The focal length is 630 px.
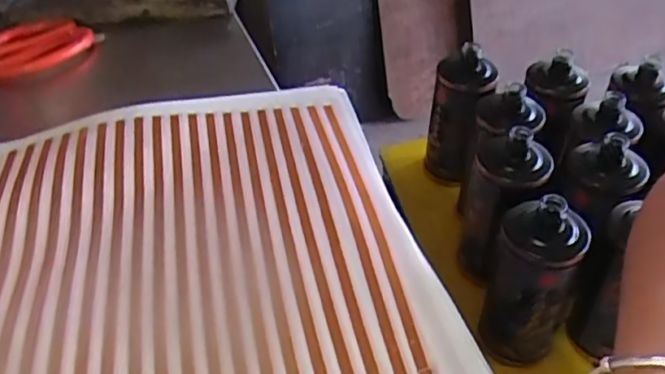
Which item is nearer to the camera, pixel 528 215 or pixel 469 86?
pixel 528 215

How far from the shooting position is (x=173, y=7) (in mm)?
591

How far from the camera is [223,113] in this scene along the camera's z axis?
0.470m

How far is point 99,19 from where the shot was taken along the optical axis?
0.615 metres

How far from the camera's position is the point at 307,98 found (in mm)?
487

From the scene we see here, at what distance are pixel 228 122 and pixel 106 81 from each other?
0.566 feet

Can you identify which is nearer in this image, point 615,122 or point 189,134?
point 189,134

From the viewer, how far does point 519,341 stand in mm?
634

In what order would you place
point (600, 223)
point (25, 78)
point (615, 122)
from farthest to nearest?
point (615, 122) > point (600, 223) > point (25, 78)

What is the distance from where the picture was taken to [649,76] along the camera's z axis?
0.808 metres

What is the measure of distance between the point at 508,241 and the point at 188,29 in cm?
36.5

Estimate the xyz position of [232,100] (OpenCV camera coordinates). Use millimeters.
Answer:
(-76, -66, 478)

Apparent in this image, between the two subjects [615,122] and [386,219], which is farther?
[615,122]

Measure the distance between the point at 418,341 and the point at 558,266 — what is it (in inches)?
11.84

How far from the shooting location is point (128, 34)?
607 mm

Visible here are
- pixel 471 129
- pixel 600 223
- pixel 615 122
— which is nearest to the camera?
pixel 600 223

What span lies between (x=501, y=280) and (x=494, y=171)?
0.132 metres

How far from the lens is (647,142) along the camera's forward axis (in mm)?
736

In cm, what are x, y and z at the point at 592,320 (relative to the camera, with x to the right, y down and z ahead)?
(26.6, 13.7, 63.8)

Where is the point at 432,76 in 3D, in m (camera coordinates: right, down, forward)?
(0.271, -0.302, 1.700)

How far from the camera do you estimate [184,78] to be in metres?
0.574

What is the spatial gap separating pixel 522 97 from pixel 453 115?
0.101m

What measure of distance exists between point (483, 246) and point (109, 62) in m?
0.430
